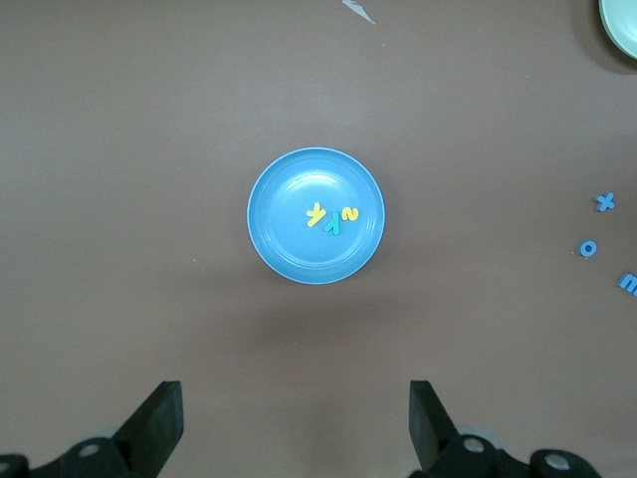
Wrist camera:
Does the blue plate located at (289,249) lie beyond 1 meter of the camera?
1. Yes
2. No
2.
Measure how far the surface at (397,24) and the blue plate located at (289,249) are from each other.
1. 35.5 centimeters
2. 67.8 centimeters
1.
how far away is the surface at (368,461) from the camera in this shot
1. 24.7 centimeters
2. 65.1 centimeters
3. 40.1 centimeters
2.
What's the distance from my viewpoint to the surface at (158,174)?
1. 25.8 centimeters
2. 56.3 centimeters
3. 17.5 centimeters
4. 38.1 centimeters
2.
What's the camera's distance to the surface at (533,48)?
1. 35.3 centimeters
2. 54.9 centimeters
2.
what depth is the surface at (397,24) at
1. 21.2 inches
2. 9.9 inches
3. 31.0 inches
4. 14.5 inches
1.
